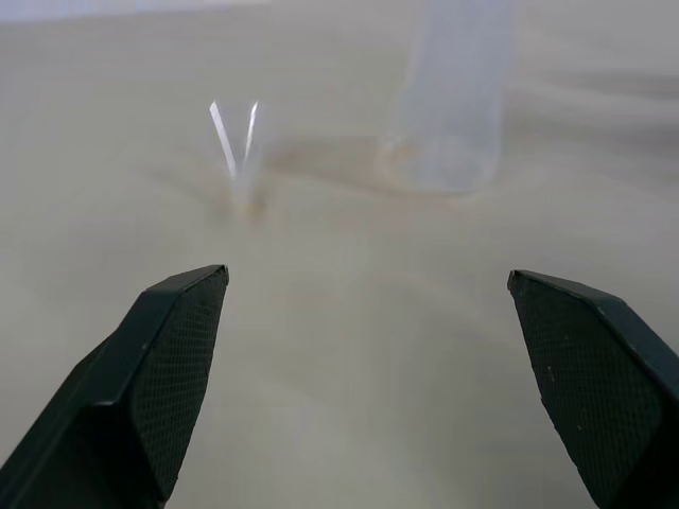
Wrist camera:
The straight-line distance between the surface at [624, 460] and the surface at [408, 179] is 21 cm.
Comparing how far the surface at [575, 435] and the surface at [286, 199] are from the camera, the nearer is the surface at [575, 435].
Looking at the surface at [221, 278] and the surface at [103, 360], the one further back is the surface at [221, 278].
The distance from the camera to the surface at [624, 460] is 6 cm.
The distance from the camera to the surface at [271, 222] is 23 cm.
